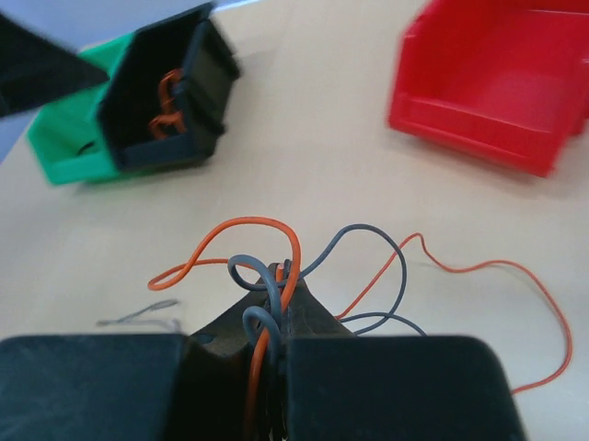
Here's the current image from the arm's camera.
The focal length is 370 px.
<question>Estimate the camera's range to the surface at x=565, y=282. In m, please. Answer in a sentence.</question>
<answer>The camera sees the surface at x=565, y=282 at a depth of 0.212 m.</answer>
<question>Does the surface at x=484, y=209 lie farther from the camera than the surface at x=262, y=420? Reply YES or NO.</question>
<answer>YES</answer>
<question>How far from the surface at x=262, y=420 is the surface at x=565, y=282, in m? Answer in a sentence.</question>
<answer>The distance from the surface at x=565, y=282 to the surface at x=262, y=420 is 0.220 m.</answer>
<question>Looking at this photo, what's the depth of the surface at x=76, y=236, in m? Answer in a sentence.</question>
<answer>The distance between the lens and the surface at x=76, y=236 is 0.433 m.</answer>
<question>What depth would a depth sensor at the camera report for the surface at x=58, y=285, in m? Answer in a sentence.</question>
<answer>As far as I can tell, the surface at x=58, y=285 is 0.404 m from the camera.</answer>
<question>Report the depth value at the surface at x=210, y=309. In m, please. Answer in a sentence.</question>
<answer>Relative to the camera, the surface at x=210, y=309 sits at a depth of 0.307 m.</answer>
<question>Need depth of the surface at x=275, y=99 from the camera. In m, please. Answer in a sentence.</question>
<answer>From where the picture was taken, the surface at x=275, y=99 is about 0.398 m away.</answer>
